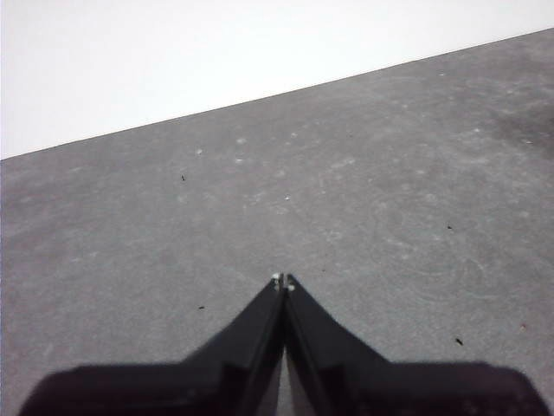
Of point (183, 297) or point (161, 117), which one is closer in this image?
point (183, 297)

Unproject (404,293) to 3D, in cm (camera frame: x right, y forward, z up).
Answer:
(9.0, 29.1, -6.3)

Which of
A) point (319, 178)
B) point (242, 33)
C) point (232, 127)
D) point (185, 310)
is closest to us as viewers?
point (185, 310)

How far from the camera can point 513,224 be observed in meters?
0.338

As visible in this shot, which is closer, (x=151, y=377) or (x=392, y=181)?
(x=151, y=377)

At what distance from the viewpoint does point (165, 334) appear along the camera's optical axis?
290 millimetres

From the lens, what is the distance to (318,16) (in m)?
0.745

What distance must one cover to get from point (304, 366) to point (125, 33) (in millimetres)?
716

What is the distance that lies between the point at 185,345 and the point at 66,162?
1.586 ft

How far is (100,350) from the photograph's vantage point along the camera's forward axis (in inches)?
11.31

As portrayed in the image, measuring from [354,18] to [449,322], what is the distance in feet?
2.209

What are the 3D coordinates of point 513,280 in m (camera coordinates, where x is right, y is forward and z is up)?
(0.167, 0.286, -0.052)

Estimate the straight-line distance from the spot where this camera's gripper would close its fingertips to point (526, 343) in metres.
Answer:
0.193

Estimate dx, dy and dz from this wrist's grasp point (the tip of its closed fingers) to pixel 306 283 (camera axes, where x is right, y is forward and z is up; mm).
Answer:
(19, 182, -33)

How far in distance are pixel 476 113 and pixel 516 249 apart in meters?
0.306

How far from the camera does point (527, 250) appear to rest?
310 mm

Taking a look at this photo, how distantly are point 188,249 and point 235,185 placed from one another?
0.124 meters

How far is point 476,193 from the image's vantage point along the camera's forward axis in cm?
38.5

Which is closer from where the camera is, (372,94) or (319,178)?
(319,178)

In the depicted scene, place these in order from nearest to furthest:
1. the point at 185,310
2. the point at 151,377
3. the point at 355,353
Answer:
the point at 151,377 → the point at 355,353 → the point at 185,310

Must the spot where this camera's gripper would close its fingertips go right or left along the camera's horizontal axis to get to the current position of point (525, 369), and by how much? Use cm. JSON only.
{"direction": "right", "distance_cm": 14.0}

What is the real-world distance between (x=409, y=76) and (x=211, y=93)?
379 millimetres

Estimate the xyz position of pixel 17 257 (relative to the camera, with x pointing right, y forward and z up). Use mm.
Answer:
(-277, 412, -51)

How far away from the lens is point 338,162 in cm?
48.9

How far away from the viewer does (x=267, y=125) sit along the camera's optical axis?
2.114ft

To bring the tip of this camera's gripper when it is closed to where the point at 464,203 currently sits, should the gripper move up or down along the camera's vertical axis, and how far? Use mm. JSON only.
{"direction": "up", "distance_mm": 32}

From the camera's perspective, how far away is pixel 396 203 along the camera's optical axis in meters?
0.392
